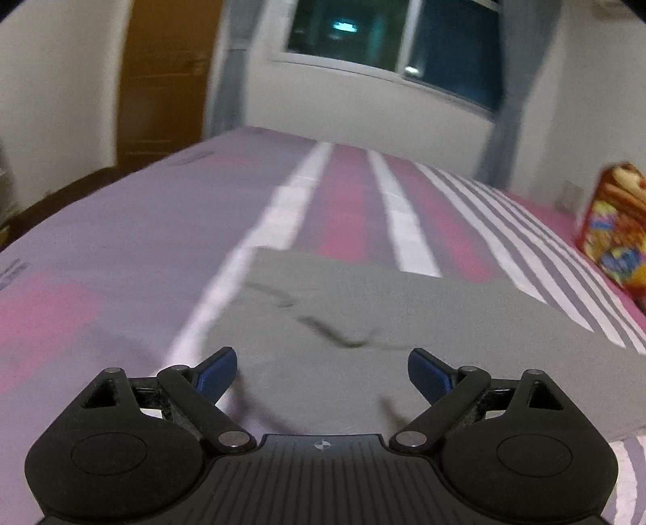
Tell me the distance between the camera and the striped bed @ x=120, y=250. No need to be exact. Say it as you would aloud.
One foot
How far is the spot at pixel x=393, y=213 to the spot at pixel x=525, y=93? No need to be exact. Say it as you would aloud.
Six feet
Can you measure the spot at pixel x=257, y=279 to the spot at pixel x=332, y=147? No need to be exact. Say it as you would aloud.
Three feet
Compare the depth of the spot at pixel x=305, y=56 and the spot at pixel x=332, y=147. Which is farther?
The spot at pixel x=305, y=56
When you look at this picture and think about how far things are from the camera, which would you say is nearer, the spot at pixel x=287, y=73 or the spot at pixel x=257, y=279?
The spot at pixel x=257, y=279
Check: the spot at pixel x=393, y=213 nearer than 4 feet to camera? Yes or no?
Yes
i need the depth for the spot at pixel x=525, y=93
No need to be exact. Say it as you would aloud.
Five feet
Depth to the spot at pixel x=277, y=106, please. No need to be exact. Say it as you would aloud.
Five feet
